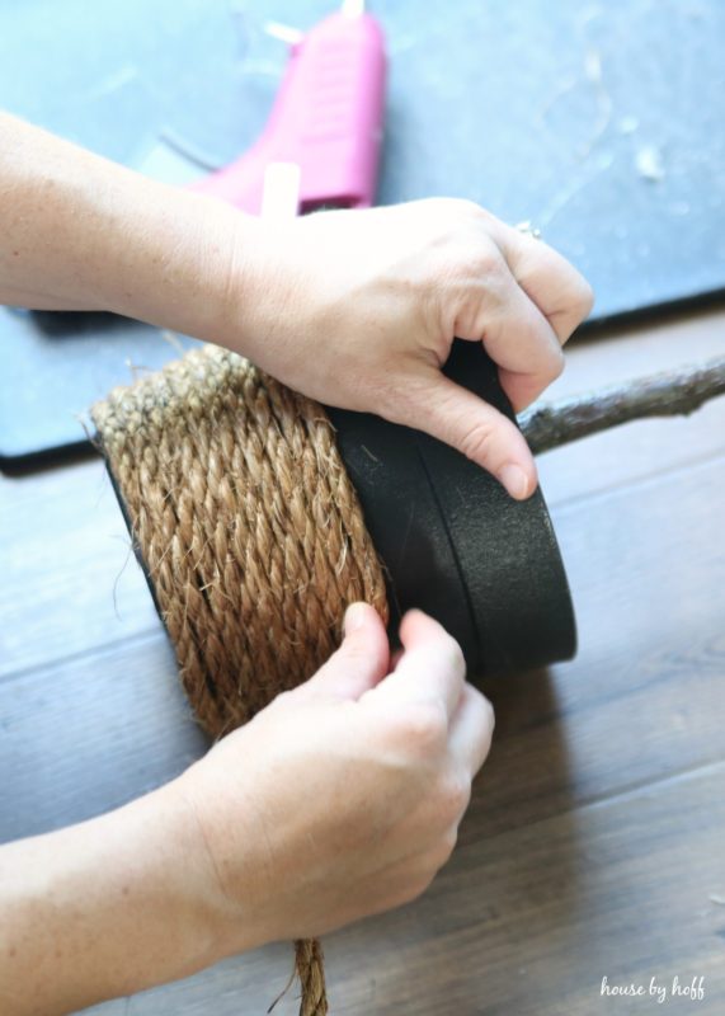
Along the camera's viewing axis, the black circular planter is 599 millimetres out.
